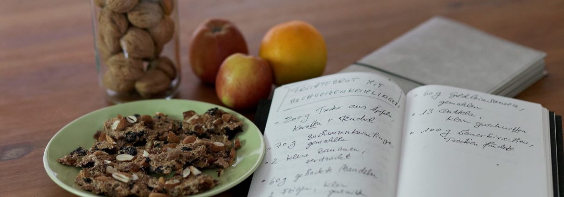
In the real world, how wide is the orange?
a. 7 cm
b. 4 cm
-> a.
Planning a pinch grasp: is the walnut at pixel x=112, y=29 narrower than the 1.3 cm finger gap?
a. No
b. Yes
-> a.
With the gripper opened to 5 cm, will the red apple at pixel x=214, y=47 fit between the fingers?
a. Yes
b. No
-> b.
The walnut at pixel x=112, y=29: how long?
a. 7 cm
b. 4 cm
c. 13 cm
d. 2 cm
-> b.
